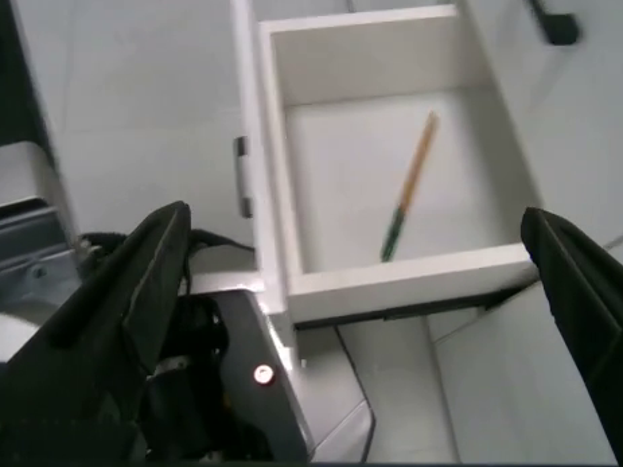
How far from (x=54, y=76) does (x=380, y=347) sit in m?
1.05

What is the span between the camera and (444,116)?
0.61 m

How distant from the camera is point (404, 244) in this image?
543 mm

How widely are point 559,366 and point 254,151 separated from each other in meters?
0.33

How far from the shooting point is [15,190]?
31.2 cm

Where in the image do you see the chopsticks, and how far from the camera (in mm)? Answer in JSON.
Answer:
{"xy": [409, 186], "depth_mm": 571}

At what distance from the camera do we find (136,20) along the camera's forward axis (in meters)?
1.19

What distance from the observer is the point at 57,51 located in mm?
1162

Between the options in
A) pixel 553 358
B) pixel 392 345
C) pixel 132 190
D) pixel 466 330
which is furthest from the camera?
pixel 132 190

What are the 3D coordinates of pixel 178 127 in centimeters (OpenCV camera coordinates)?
(-31.8, -25.5, 105.7)

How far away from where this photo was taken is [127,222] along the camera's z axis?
3.198 ft

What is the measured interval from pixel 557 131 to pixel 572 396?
0.21 metres

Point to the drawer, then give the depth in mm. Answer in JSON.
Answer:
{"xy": [396, 279], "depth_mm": 388}

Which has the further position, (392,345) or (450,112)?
(392,345)

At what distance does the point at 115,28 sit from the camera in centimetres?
118.1

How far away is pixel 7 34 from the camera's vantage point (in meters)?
0.35

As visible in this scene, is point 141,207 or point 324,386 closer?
point 324,386

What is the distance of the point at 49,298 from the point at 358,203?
1.185 ft

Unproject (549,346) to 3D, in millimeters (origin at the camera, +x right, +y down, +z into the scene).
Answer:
(209, 99, 376)
